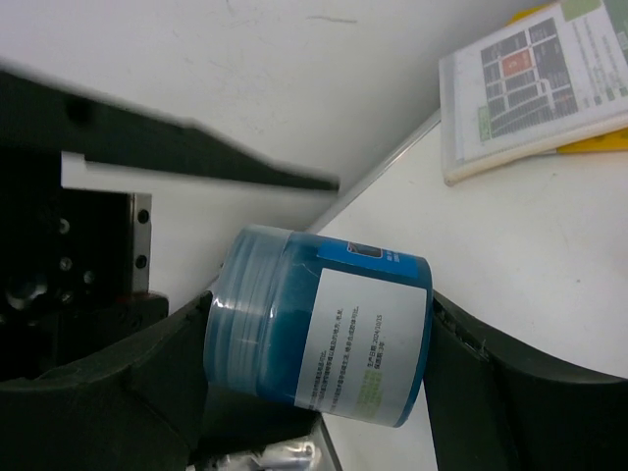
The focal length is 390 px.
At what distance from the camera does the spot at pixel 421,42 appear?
23.0 in
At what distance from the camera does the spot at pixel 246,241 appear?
5.4 in
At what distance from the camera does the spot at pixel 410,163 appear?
21.7 in
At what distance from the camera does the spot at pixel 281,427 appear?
5.7 in
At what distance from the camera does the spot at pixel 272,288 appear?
4.7 in
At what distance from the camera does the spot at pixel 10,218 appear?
4.5 in
